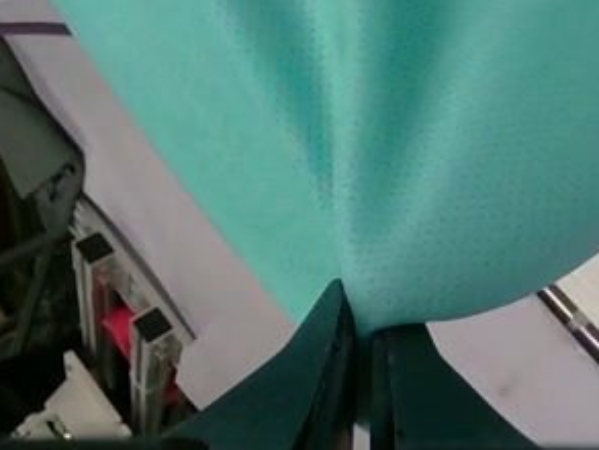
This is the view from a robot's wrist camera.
Q: Quick sanity check: point (129, 260) more than 1 meter out from the camera? Write 1 for yes and 0 for no.
A: 0
Q: Quick sanity check: point (440, 52) more than 0.29 meters out from the camera? Write 1 for yes and 0 for no.
A: 0
Q: Quick sanity check: point (487, 393) more than 0.57 meters out from the camera? Write 1 for yes and 0 for no.
A: 0
